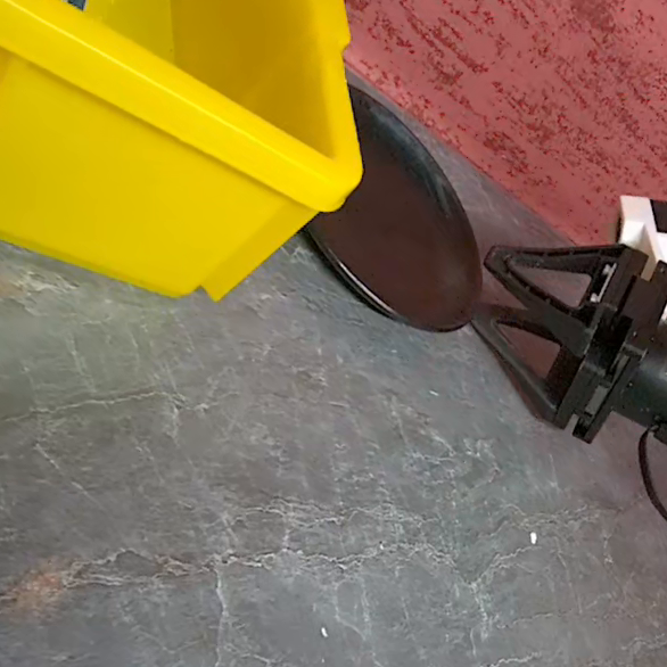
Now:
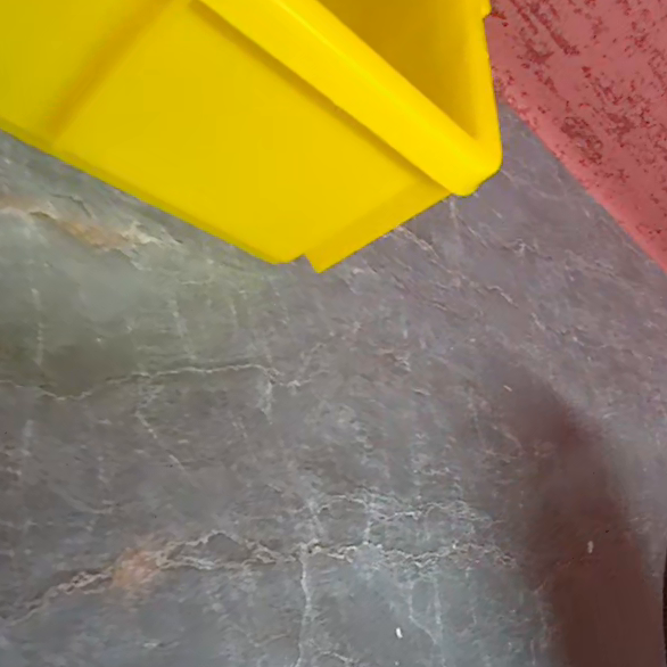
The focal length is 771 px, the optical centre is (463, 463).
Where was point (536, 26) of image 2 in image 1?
[442, 50]
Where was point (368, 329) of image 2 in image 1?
[279, 350]
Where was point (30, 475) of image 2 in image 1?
out of view
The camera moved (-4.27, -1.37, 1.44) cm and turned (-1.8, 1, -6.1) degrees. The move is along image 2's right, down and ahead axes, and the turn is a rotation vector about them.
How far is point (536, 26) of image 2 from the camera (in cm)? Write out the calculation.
Match in image 1: (442, 50)
Lens distortion: small, but non-square pixels can throw off triangulation
Depth by eye ≈ 50.8 cm
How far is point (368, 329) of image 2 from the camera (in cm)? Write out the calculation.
Match in image 1: (279, 350)
Lens distortion: small, but non-square pixels can throw off triangulation
Depth by eye ≈ 33.5 cm
